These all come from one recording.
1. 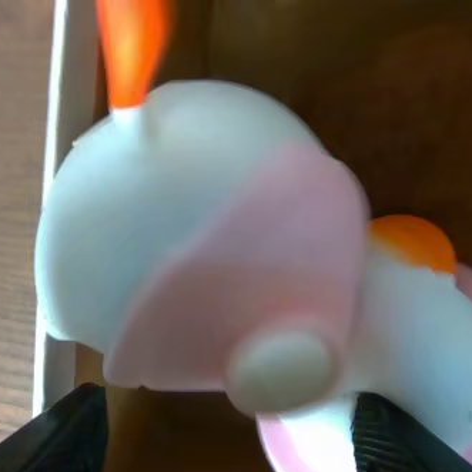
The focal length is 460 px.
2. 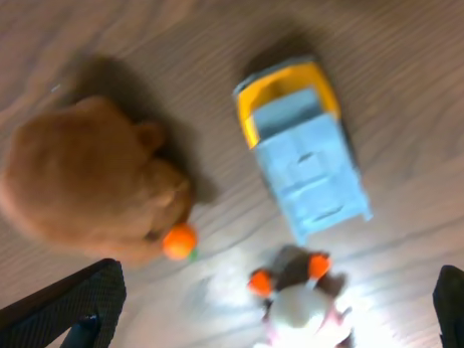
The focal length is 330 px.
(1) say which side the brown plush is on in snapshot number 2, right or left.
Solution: left
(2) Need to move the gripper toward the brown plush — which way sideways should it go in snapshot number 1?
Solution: right
